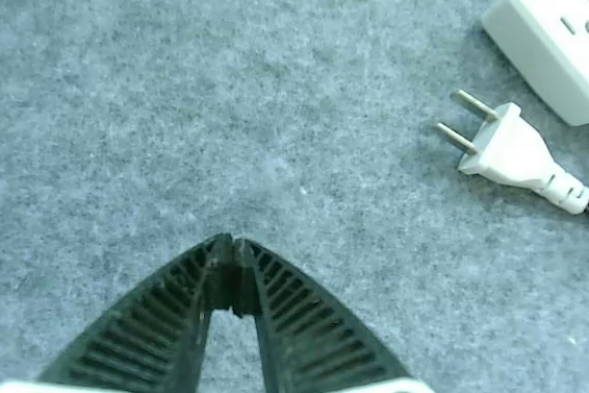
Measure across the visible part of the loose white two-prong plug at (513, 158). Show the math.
True size: about 2.0 cm
Edge pixels: (504, 185), (527, 123)
Size in the image = sqrt((527 - 504)^2 + (185 - 123)^2) = 66 px
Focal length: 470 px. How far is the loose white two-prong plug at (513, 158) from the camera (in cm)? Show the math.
Distance from the camera = focal length * true size / size in the image = 470 * 2.0 / 66 = 14.2 cm
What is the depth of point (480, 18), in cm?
16.1
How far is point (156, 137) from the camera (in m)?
0.149
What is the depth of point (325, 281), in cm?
14.4
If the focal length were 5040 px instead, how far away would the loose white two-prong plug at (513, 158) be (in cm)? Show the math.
Distance from the camera = focal length * true size / size in the image = 5040 * 2.0 / 66 = 152.7 cm
